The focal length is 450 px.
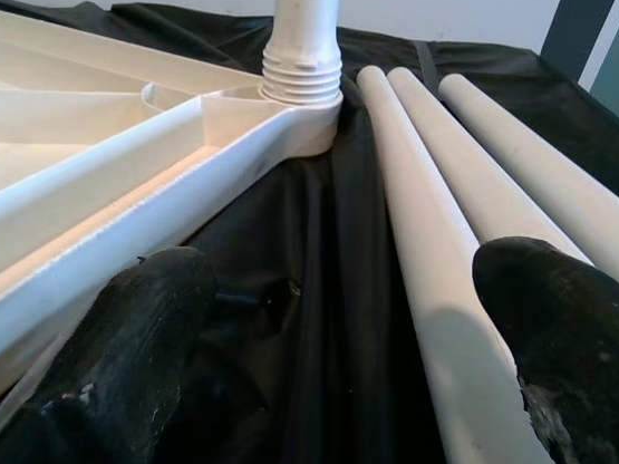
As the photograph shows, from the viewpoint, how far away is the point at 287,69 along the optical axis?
0.758ft

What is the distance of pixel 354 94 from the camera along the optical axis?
0.909ft

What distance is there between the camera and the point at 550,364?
0.235 ft

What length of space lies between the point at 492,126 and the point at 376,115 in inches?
2.47

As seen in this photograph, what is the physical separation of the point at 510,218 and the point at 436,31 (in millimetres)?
447

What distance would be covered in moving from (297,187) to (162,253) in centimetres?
13.2

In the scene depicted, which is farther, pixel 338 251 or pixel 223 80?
pixel 223 80

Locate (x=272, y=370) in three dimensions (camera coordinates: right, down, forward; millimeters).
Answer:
(-10, 39, 126)

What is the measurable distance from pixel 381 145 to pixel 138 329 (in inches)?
6.97

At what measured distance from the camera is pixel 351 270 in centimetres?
15.7

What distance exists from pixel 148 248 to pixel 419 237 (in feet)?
0.290

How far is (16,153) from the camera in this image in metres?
0.212

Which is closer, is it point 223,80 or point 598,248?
point 598,248

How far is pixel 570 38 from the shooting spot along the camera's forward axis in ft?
1.748

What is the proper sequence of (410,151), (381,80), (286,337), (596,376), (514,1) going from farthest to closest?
(514,1), (381,80), (410,151), (286,337), (596,376)

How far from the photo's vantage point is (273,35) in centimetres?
23.4

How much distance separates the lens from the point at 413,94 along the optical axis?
28.1 cm

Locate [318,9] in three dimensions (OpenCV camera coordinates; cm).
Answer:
(0.4, -11.1, 22.1)

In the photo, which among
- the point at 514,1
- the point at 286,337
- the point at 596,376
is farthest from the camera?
the point at 514,1

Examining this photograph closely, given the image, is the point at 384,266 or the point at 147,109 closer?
the point at 384,266

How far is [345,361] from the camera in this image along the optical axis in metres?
0.128

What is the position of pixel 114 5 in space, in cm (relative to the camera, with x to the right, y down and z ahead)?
(-21.9, -25.5, 49.3)

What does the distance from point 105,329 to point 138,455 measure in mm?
19
